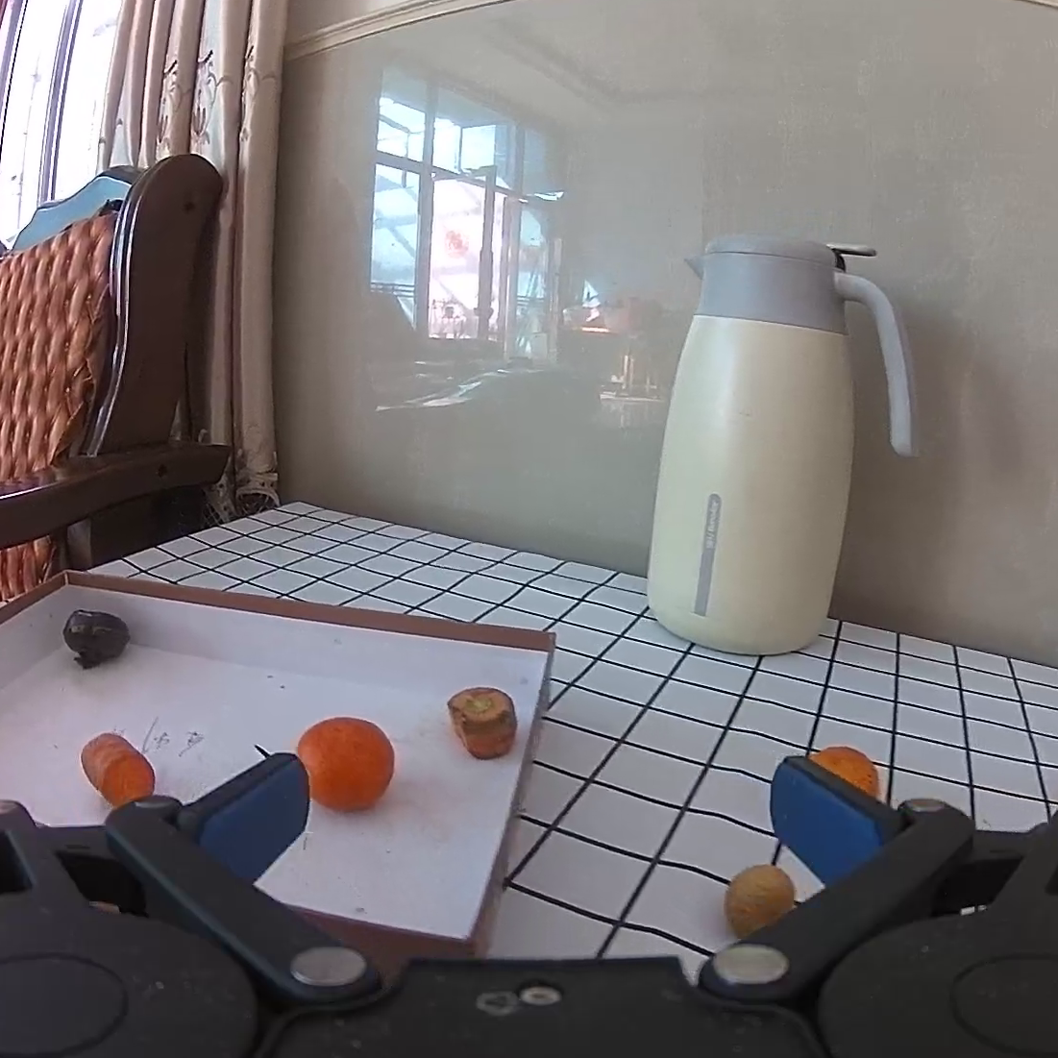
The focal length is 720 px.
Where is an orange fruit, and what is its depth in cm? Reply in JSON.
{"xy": [348, 756], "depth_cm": 28.4}
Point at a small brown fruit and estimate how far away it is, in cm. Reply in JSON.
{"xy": [759, 896], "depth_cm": 23.0}
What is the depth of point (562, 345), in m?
0.61
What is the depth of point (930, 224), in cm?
43.5
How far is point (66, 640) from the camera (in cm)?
37.0
